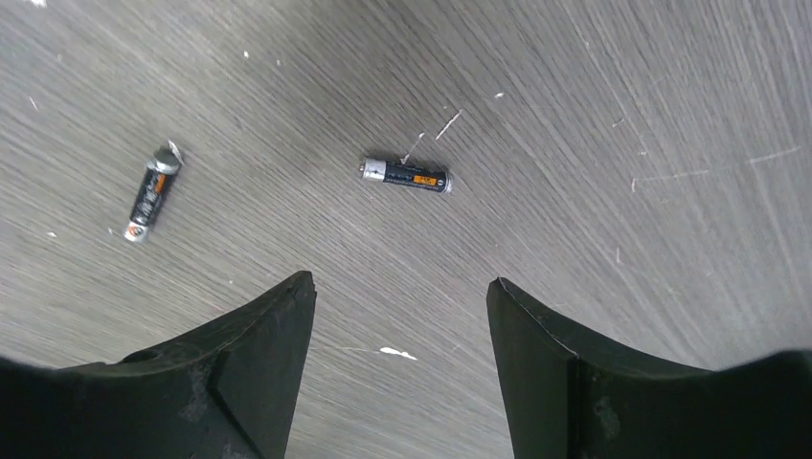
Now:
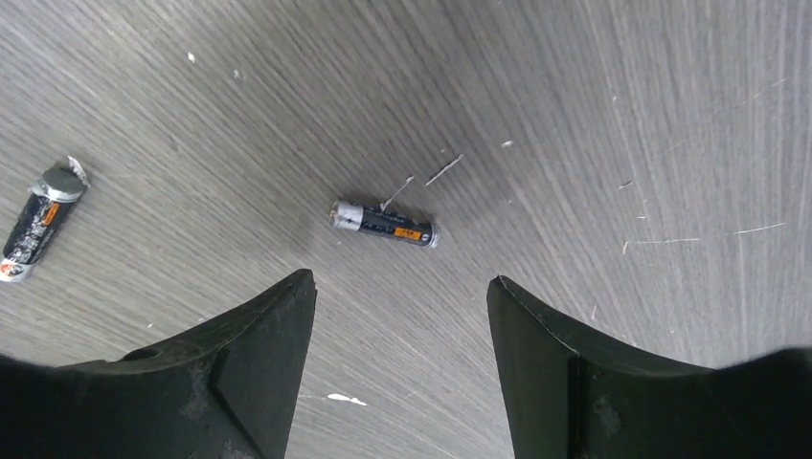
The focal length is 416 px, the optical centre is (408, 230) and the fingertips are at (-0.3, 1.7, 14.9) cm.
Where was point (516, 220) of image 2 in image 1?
[521, 165]
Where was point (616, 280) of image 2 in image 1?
[632, 220]
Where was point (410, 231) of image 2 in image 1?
[427, 178]
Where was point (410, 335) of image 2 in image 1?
[445, 284]
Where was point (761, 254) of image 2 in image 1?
[784, 183]
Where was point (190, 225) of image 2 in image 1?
[254, 190]
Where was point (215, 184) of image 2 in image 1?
[271, 153]
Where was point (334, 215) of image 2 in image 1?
[363, 169]
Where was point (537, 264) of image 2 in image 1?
[550, 207]
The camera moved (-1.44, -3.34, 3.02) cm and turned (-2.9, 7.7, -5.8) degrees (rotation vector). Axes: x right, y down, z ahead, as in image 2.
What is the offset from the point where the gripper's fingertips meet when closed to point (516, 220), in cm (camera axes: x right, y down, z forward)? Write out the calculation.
Same point in image 1: (521, 165)
Lens distortion: small
Corrected for the turn = (521, 165) rotated by (2.9, -7.7, 5.8) degrees = (470, 154)
Shift in y = 154 − 220 = -66 px
Pixels from centre = 154 − 230 = -76 px
Depth = (focal length × move down − pixels from centre × move ahead) / shift = (416 × (-3.34) − (-76) × 3.02) / (-66) = (-1389.44 − (-229.52)) / (-66) = -1159.92 / (-66) = 17.6 cm
Right of the camera = (x − centre x) × depth / focal length = (516 − 408) × 17.6 / 416 = 4.6 cm
Down from the camera = (y − centre y) × depth / focal length = (220 − 230) × 17.6 / 416 = -0.4 cm
From the fingertips = (right, down, depth) − fingertips = (4.6, -0.4, 17.6) − (-0.3, 1.7, 14.9) = (4.9, -2.1, 2.7) cm
Would closing now pinch that exact spot? no
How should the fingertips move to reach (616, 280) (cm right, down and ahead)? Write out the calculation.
Same point in image 1: (632, 220)
Lens distortion: small
Corrected for the turn = (632, 220) rotated by (2.9, -7.7, 5.8) degrees = (566, 219)
Shift in y = 219 − 280 = -61 px
Pixels from centre = 219 − 230 = -11 px
Depth = (focal length × move down − pixels from centre × move ahead) / shift = (416 × (-3.34) − (-11) × 3.02) / (-61) = (-1389.44 − (-33.22)) / (-61) = -1356.22 / (-61) = 22.2 cm
Right of the camera = (x − centre x) × depth / focal length = (616 − 408) × 22.2 / 416 = 11.1 cm
Down from the camera = (y − centre y) × depth / focal length = (280 − 230) × 22.2 / 416 = 2.7 cm
From the fingertips = (right, down, depth) − fingertips = (11.1, 2.7, 22.2) − (-0.3, 1.7, 14.9) = (11.4, 1.0, 7.3) cm
Would closing now pinch that exact spot? no
